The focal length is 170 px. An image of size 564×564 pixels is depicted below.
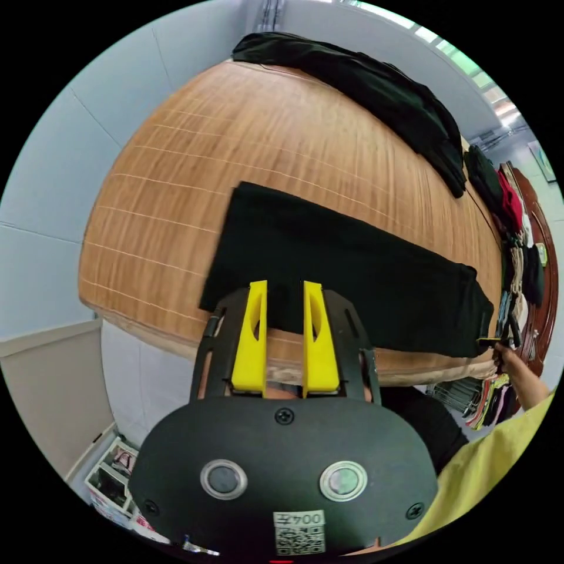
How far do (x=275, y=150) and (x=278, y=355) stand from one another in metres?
0.357

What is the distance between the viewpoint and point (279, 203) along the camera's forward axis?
0.774 feet

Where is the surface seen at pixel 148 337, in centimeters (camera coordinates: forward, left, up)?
(21.3, 22.4, -8.4)

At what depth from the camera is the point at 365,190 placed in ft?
0.891

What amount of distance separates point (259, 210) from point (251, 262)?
80 mm

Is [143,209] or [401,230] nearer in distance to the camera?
[143,209]

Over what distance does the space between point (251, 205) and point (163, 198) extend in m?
0.160

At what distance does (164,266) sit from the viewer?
0.216 m

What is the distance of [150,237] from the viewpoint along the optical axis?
211mm

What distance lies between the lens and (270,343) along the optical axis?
23.4 centimetres

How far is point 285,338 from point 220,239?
17.3cm

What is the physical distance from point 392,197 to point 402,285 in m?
0.193

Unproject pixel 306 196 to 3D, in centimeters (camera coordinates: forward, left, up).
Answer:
(25.4, -4.0, 15.2)

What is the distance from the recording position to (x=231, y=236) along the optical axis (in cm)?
22.7

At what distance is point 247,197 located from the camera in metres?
0.232

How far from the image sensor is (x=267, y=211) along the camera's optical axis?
23.3 cm

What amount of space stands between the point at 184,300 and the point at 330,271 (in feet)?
0.736

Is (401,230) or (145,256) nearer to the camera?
(145,256)

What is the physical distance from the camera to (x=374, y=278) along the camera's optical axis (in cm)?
25.5

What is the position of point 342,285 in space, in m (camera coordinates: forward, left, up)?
(0.245, -0.091, 0.002)
